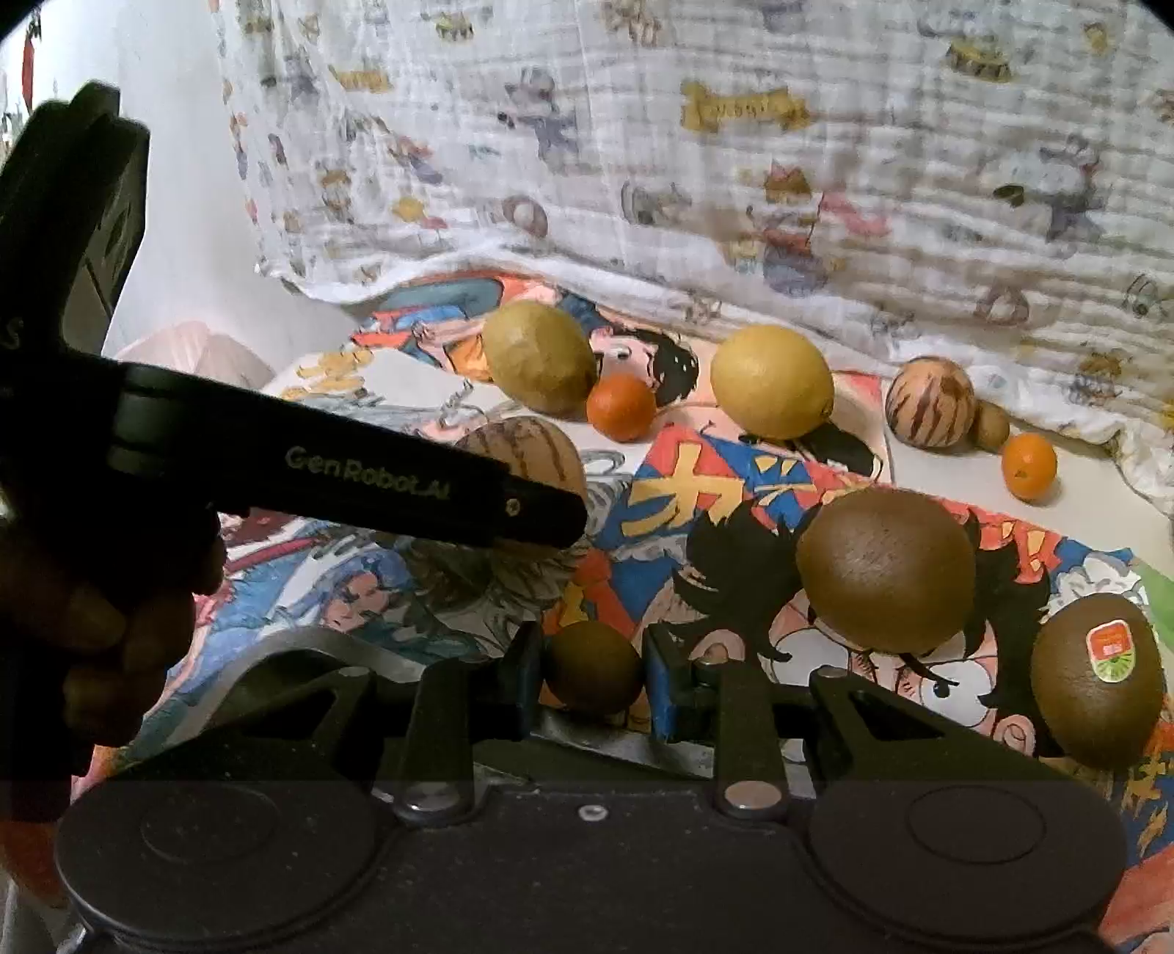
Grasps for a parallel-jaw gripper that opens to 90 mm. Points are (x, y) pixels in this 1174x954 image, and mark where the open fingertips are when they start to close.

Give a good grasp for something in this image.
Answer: [[694, 382], [842, 409]]

